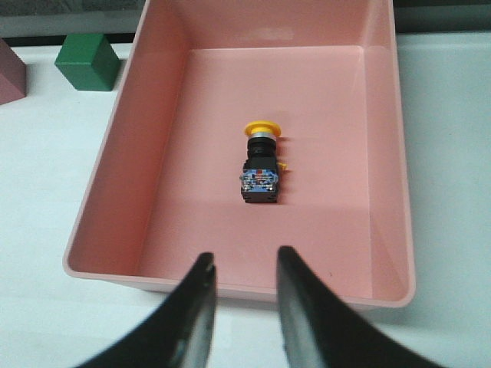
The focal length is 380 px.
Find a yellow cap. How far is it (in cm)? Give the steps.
Position in the image: (259, 126)
Edges: (246, 127), (280, 129)
Size in pixels = √((280 - 246)² + (129 - 127)²) = 34 px
Real size ≈ 3.5 cm
Depth = focal length × real size / size in pixels = 380 × 3.5 / 34 = 39.1 cm
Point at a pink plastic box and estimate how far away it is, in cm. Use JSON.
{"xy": [215, 65], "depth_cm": 46.6}
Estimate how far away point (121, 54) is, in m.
0.500
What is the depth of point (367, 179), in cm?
36.9
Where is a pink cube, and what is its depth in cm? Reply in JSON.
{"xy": [12, 68], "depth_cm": 48.0}
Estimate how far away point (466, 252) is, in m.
0.333
